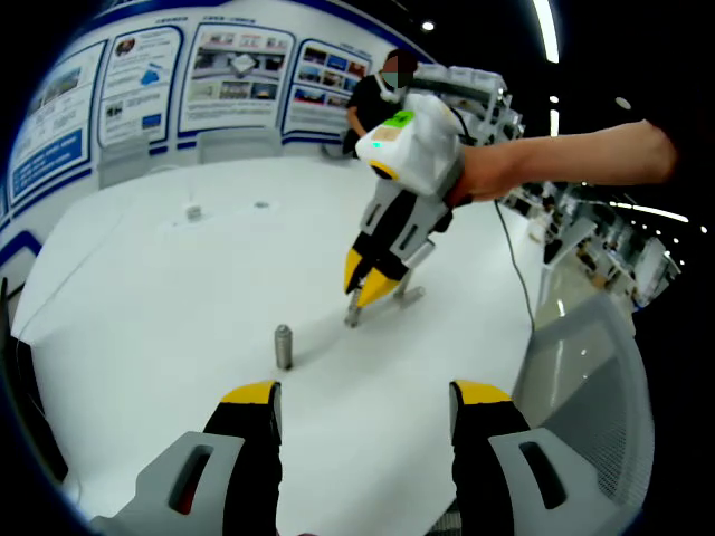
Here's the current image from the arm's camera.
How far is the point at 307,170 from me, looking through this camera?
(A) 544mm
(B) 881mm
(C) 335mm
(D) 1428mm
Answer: B
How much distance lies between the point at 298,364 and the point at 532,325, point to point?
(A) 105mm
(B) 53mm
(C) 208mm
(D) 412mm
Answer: D
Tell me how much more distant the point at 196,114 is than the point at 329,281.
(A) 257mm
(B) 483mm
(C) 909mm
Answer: C
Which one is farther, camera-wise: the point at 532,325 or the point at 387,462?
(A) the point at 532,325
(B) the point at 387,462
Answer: A
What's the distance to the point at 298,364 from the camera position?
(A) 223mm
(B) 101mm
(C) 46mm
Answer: A
